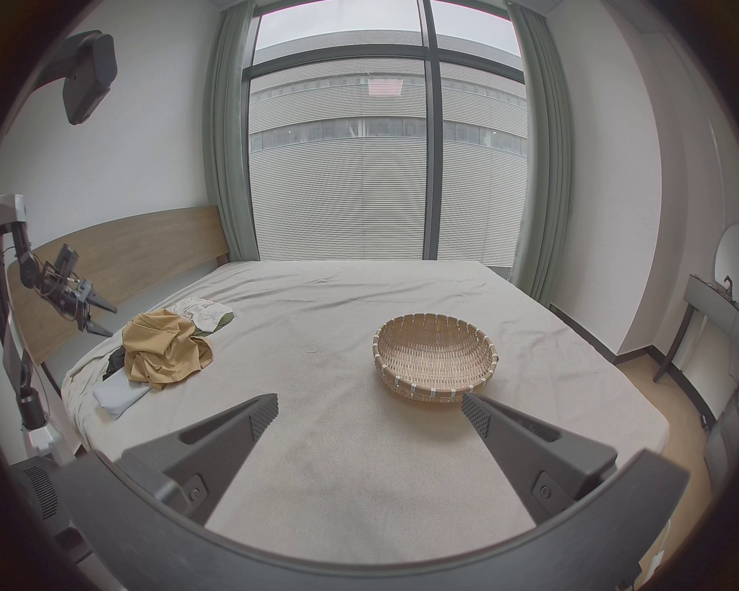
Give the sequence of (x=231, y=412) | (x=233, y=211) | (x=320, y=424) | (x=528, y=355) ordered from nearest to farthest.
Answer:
(x=231, y=412)
(x=320, y=424)
(x=528, y=355)
(x=233, y=211)

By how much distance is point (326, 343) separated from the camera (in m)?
0.54

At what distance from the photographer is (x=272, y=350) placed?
1.675 ft

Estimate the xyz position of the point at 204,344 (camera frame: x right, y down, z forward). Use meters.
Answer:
(-0.472, 0.138, 0.461)

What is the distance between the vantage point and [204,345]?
1.514 ft

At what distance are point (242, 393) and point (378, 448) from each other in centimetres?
31.5

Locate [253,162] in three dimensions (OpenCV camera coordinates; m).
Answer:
(-0.917, -1.050, 1.251)

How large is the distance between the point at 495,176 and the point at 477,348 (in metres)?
1.36

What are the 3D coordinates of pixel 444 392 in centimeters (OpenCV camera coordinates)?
(11.9, 15.1, 28.4)

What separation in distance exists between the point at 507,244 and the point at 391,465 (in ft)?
5.33

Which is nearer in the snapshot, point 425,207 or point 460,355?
point 460,355

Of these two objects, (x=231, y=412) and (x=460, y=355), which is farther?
(x=460, y=355)

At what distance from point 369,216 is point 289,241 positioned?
658 millimetres

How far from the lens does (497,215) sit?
1.25m

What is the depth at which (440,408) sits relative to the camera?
0.34 meters

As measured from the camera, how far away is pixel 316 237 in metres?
1.48

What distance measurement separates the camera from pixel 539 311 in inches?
26.45

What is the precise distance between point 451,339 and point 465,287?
18.96 inches

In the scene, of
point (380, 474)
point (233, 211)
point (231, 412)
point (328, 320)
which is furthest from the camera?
point (233, 211)

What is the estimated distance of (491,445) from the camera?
65 millimetres

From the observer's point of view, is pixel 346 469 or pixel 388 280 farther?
pixel 388 280

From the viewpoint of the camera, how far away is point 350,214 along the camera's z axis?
4.642 ft

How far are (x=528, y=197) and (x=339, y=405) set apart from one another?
166.6 cm
